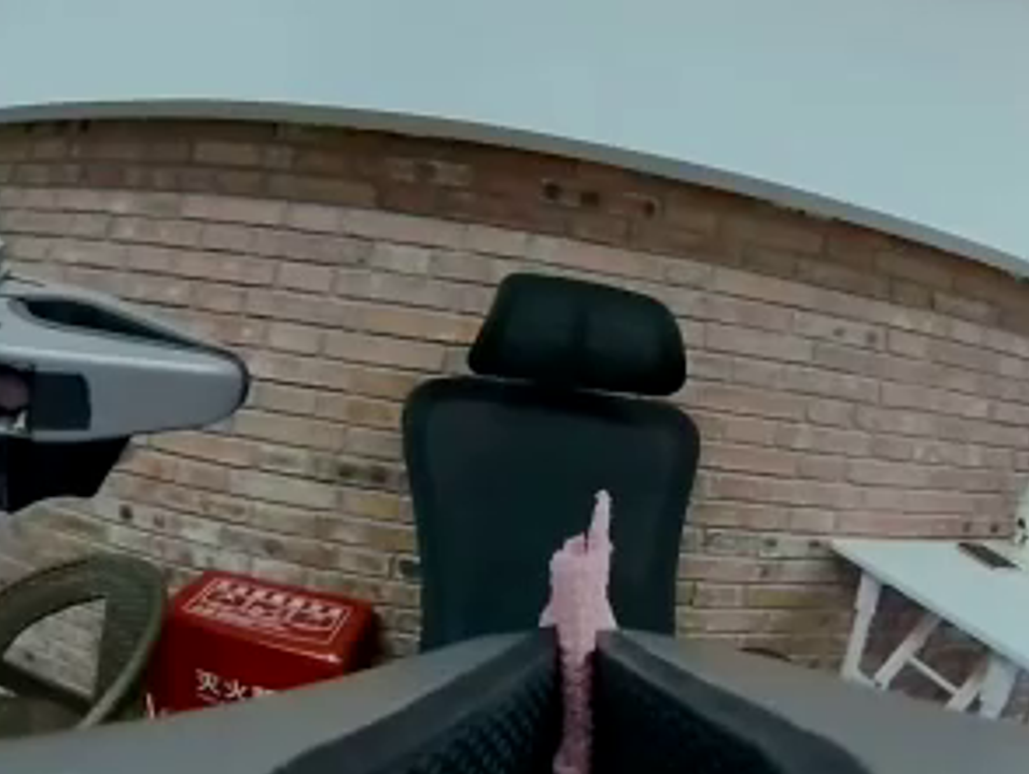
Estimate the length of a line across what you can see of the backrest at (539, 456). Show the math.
True size ≈ 56.9 cm
Opposite edges: (409, 464), (699, 447)
Apparent size = √((699 - 409)² + (464 - 447)²) = 290 px
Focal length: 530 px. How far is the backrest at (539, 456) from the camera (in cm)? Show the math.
Depth = focal length × true size / apparent size = 530 × 56.9 / 290 = 104.0 cm
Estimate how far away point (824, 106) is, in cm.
103.1
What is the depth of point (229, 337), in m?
1.055
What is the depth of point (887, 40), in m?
1.051
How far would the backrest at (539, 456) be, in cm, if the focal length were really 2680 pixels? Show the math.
Depth = focal length × true size / apparent size = 2680 × 56.9 / 290 = 525.8 cm
